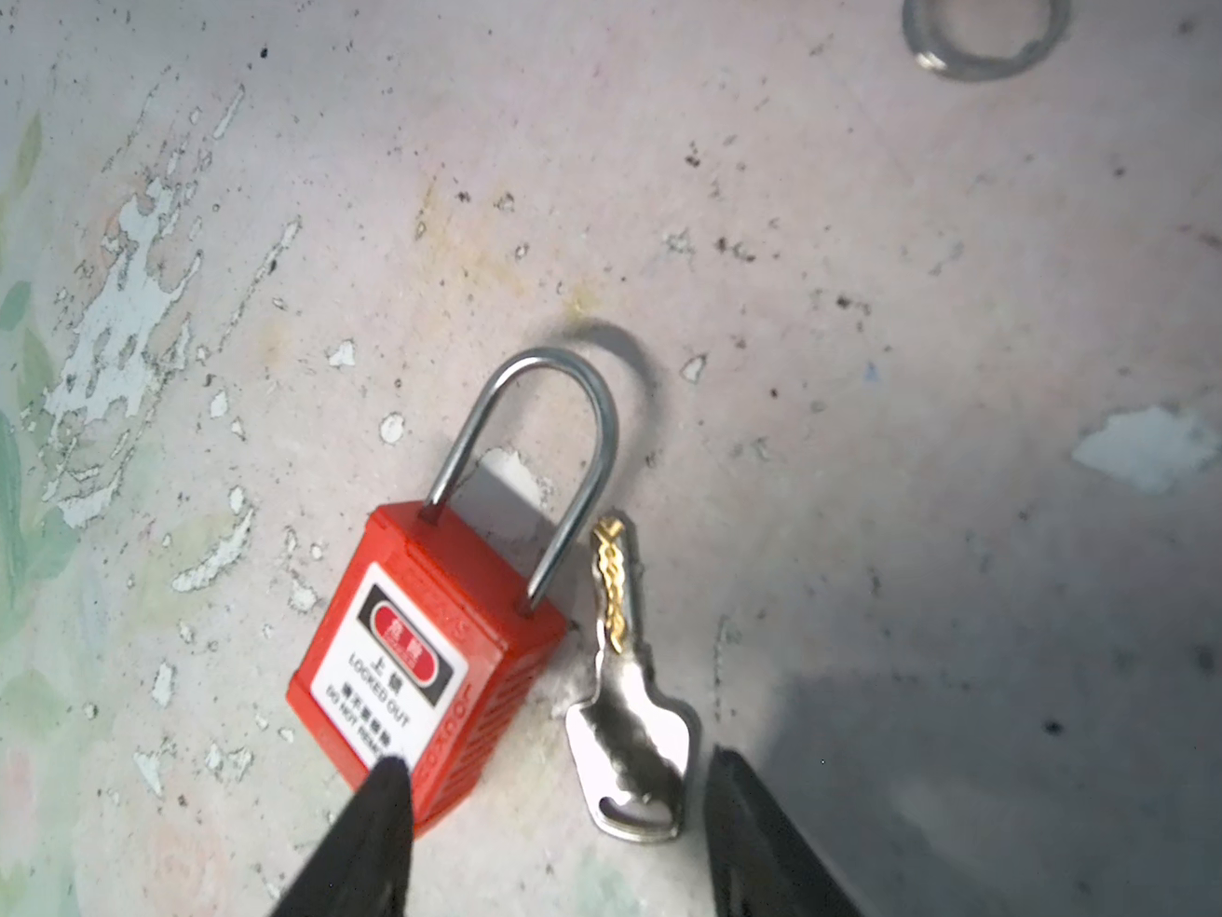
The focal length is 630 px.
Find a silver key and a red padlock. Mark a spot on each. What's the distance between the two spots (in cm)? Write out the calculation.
Silver key: pixel (630, 732), depth ≈ 11.4 cm
Red padlock: pixel (437, 639), depth ≈ 11.1 cm
Difference across the image ≈ 3.8 cm
Depth difference = 11.4 - 11.1 = 0.3 cm
Distance = sqrt(difference across the image^2 + depth difference^2) = sqrt(3.8^2 + 0.3^2) = 3.8 cm
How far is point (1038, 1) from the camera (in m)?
0.089
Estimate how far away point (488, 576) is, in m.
0.118
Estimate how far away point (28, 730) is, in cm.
21.9
